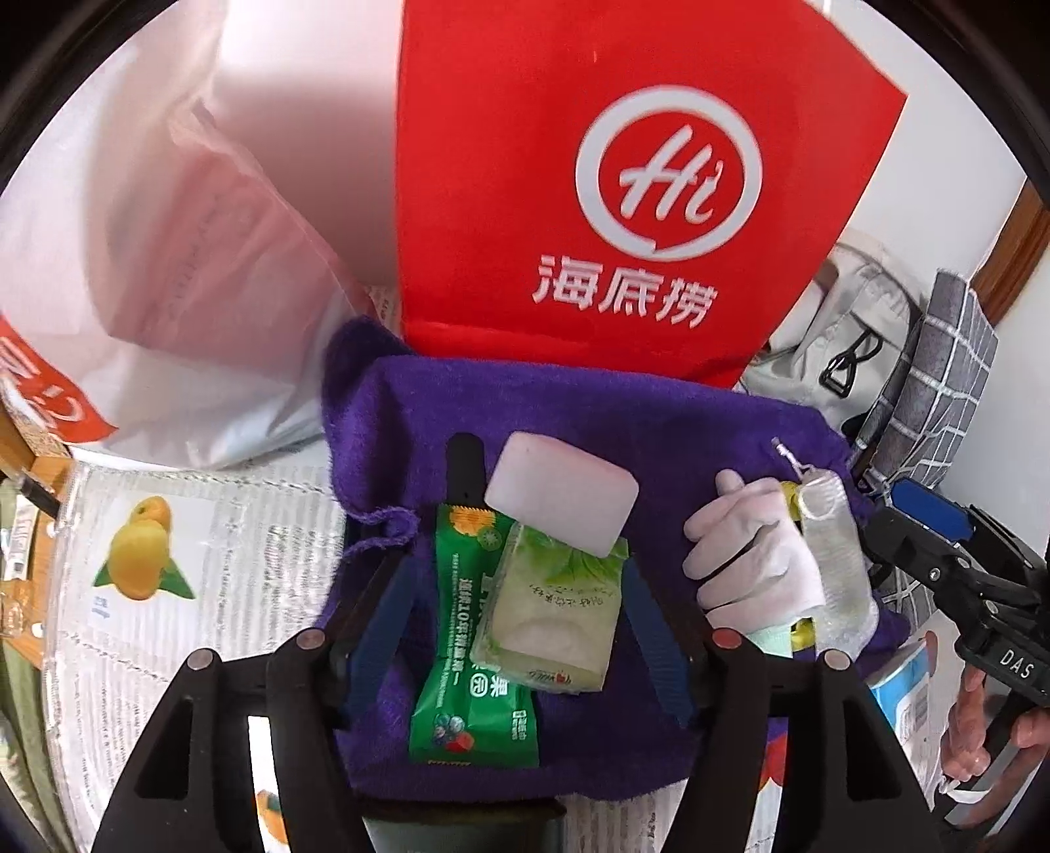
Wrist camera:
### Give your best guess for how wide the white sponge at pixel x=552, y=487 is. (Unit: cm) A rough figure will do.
3 cm

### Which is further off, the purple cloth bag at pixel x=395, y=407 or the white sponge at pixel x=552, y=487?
the purple cloth bag

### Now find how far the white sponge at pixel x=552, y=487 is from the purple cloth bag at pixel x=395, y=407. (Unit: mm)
108 mm

